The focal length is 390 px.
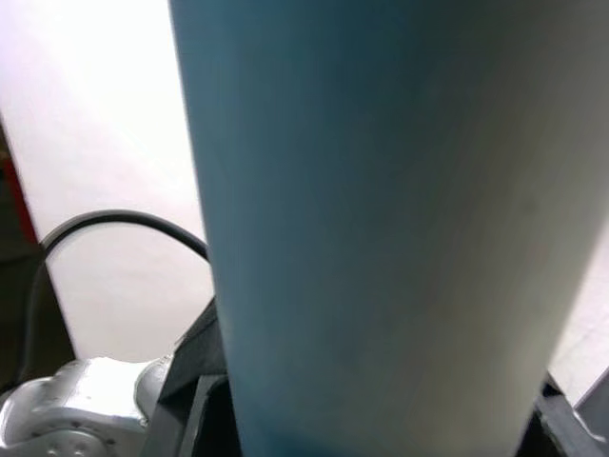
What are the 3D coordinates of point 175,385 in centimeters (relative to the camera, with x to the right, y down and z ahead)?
(-2.2, 2.7, 6.6)

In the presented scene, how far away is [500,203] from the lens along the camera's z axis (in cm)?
4.3

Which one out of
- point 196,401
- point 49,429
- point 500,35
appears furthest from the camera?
point 49,429

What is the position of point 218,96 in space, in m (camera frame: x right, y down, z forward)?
(-0.010, -0.015, 0.046)

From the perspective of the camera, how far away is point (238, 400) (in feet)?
0.207

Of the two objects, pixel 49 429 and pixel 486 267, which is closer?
pixel 486 267

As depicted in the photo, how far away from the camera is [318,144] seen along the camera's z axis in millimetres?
43

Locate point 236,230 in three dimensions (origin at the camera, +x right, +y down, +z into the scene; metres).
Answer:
(-0.009, 0.001, 0.053)

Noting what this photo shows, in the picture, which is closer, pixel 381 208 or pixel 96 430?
pixel 381 208

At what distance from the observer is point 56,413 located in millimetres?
203

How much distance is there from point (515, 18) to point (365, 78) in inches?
0.58

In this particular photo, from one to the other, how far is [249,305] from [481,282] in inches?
1.23

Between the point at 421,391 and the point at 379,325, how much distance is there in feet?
0.044

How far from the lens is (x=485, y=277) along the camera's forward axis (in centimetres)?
4.7

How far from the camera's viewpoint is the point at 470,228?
4.4 cm

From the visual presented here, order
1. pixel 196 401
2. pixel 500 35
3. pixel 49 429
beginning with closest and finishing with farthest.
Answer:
pixel 500 35 < pixel 196 401 < pixel 49 429

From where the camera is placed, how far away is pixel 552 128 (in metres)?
0.041

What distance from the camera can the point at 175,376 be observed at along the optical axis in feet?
0.221

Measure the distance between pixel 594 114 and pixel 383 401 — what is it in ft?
0.146

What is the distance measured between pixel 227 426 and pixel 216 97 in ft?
0.173

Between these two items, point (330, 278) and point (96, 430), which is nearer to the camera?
point (330, 278)

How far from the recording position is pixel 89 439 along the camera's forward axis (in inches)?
8.00
